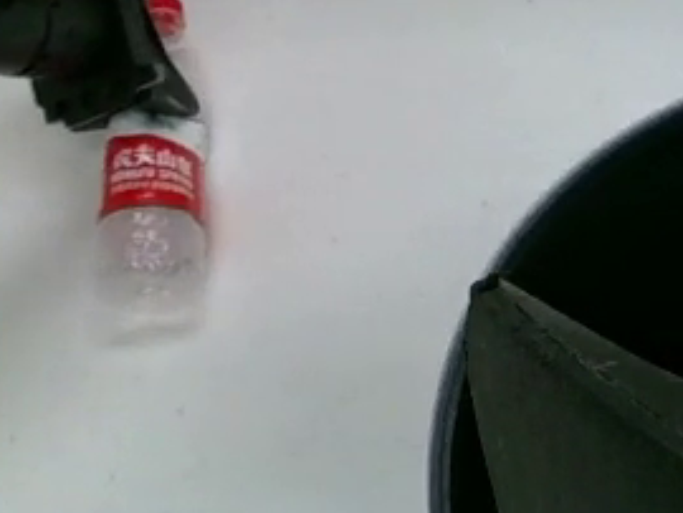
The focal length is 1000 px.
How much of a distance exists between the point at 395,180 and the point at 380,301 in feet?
0.261

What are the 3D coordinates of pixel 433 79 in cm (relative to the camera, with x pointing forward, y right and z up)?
(62.5, 5.6, 11.0)

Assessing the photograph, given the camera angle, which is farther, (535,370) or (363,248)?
(363,248)

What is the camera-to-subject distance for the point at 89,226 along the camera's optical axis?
0.632 metres

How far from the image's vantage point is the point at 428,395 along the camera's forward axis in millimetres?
523

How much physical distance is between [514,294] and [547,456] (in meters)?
0.026

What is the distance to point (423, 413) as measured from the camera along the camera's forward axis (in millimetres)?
519

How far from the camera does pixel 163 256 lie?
21.98 inches

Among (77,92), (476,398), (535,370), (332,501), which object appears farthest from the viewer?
(77,92)

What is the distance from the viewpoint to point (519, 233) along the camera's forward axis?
0.833 feet

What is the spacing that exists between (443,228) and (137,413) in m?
0.199

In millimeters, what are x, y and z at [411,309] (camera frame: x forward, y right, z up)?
(550, 36, -28)

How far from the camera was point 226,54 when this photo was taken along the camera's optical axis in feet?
2.235

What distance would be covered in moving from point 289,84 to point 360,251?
0.141 m

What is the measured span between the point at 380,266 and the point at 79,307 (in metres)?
0.185

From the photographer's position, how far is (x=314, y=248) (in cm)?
58.3

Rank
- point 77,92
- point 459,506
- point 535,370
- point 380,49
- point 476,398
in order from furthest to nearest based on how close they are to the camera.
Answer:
point 380,49 > point 77,92 > point 459,506 > point 476,398 > point 535,370

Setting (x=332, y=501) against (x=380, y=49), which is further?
(x=380, y=49)

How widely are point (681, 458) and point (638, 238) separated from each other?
0.705 feet

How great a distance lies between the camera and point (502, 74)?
616 millimetres

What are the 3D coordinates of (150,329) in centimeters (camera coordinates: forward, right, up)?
(58.1, -11.2, -4.3)

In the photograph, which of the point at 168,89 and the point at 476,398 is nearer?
the point at 476,398

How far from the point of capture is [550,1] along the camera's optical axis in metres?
0.636
